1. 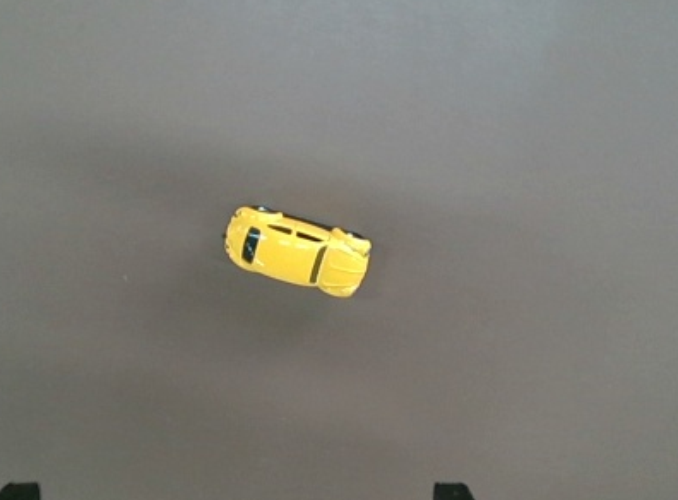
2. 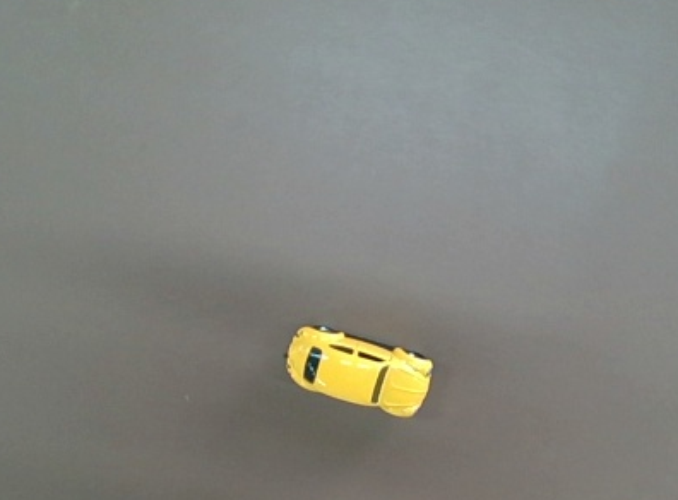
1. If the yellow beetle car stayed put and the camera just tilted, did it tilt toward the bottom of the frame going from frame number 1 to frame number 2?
no
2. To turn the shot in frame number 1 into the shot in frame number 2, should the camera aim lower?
no
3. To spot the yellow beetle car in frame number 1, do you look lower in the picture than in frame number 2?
no
